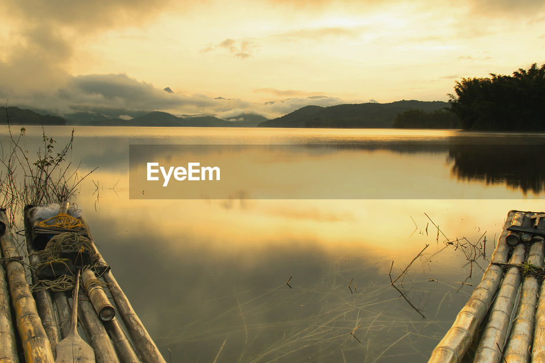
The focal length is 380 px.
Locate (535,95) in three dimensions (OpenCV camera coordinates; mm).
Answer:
(50448, -16677, 77342)

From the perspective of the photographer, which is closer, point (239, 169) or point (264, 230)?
point (264, 230)

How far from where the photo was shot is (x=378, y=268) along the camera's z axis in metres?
7.91

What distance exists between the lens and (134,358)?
12.8 feet

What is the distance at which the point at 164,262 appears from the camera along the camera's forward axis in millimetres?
7894

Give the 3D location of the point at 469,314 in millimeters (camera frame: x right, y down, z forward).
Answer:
(2414, 1642, 4958)

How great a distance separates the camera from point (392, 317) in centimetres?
590

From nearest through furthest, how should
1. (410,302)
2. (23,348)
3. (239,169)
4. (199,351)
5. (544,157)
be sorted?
(23,348) → (199,351) → (410,302) → (239,169) → (544,157)

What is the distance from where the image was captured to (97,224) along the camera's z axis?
1074 cm

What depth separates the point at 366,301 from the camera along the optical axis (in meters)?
6.39

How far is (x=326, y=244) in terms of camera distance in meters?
9.25

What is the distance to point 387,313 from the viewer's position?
6024mm

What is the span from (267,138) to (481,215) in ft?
208

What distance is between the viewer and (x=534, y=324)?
5.23m

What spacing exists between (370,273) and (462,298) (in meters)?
1.57

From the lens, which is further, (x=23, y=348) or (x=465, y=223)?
(x=465, y=223)

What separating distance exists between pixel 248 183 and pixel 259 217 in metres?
7.43

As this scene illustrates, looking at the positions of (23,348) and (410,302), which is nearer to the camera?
(23,348)

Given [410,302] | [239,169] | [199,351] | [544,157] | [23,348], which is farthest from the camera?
[544,157]

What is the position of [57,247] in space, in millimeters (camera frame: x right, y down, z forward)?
(-3610, 1115, 6111)

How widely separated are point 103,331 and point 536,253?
7707 mm

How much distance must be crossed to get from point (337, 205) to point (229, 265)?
7.08m

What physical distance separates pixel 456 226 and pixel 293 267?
6.12m
